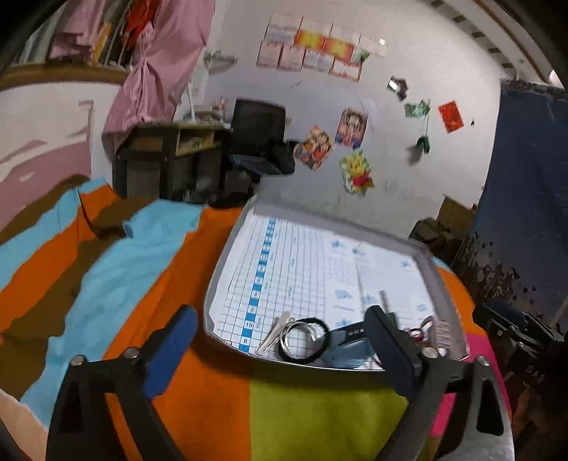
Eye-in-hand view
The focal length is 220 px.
1. How far is the surface at (353, 206) from where the picture was taken? Tell me briefly.
Looks like 208 centimeters.
2. From where the camera is, is the surface at (193, 181) the more distant one compared to the surface at (352, 364)? Reply YES or NO.
YES
3. How far off is the surface at (354, 341) from the surface at (209, 100)? Tell me briefly.
Looks like 215 centimeters.
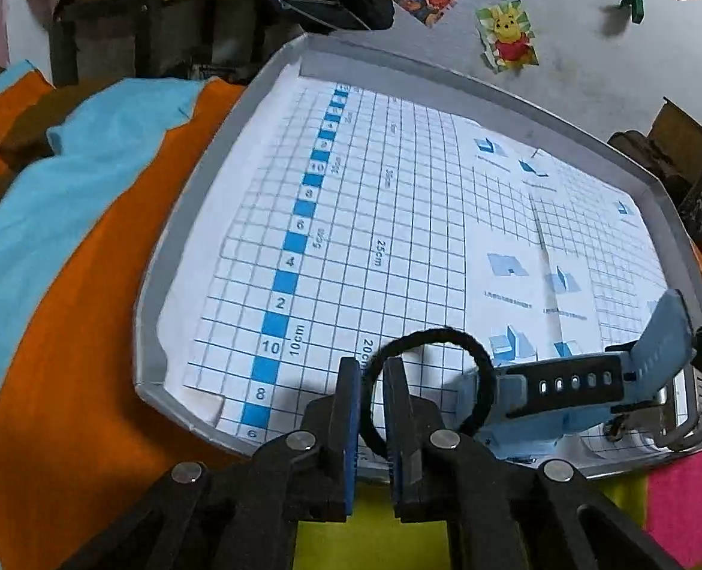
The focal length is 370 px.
4. How far is the surface at (114, 65) from where the picture was taken? Tell me briefly.
Looks like 72 centimeters.
5. From where the camera is, is the surface at (395, 342) the more distant one compared to the surface at (408, 238)? Reply YES or NO.
NO
6. How far off is the surface at (619, 491) from the surface at (395, 342)? Tell me briefly.
Looks like 17 centimeters.
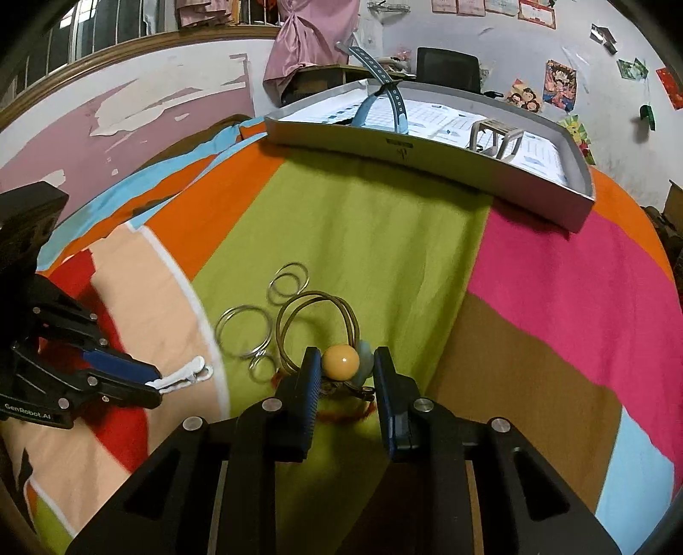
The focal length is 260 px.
7. How far is the surface at (191, 313) from where the picture was taken? Tell me briefly.
Looks like 18 centimeters.
8. From where the camera is, is the surface at (319, 372) the more distant one compared to the surface at (248, 295)? Reply YES or NO.
NO
9. How far off is the surface at (248, 295) from the surface at (191, 313)? Tell me briefly.
Looks like 5 centimeters.
